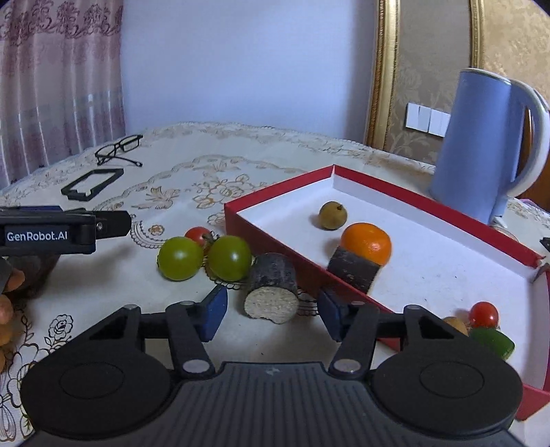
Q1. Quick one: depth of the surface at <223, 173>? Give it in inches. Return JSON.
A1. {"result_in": 15.3}

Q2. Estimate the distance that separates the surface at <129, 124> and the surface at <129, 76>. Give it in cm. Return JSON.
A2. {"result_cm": 27.8}

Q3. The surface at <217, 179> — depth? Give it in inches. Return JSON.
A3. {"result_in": 14.6}

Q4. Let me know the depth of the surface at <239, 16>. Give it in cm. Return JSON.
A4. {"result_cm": 77.5}

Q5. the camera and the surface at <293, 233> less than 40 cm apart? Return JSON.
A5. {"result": true}

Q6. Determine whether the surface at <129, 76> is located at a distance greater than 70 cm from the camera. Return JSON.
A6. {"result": true}

